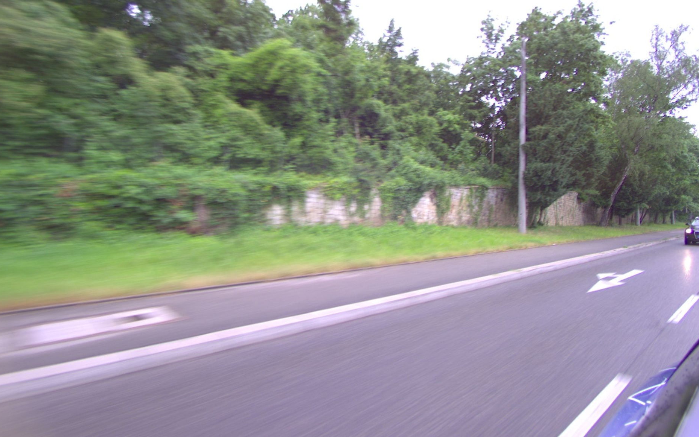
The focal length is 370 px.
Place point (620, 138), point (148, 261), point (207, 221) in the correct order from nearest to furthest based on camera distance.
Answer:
1. point (148, 261)
2. point (207, 221)
3. point (620, 138)

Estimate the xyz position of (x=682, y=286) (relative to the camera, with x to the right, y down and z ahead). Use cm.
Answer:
(724, 141, 834)

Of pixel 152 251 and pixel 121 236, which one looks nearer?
pixel 152 251

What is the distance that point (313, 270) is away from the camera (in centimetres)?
829

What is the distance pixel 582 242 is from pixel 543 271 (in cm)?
1058

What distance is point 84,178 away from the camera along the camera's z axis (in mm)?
9403

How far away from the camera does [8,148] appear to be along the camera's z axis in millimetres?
9362

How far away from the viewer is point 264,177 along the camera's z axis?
13040 mm

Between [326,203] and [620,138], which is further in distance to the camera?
[620,138]

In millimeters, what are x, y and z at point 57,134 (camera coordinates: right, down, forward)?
(-8102, -2236, 10149)

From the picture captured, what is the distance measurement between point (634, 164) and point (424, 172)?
25.7m

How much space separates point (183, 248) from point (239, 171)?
4.31 metres

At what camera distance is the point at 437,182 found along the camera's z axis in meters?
19.5

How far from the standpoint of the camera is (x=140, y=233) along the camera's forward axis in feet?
32.8

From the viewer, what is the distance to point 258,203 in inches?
501

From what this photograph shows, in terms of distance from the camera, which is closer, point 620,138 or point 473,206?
point 473,206

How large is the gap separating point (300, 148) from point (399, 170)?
5525 millimetres

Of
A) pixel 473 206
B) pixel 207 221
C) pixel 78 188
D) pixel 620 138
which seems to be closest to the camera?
pixel 78 188

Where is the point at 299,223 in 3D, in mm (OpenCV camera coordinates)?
(-1874, 171, 13897)

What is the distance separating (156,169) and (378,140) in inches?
510

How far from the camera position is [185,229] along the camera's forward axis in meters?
10.8

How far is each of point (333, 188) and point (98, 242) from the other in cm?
838

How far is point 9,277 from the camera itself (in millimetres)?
6203
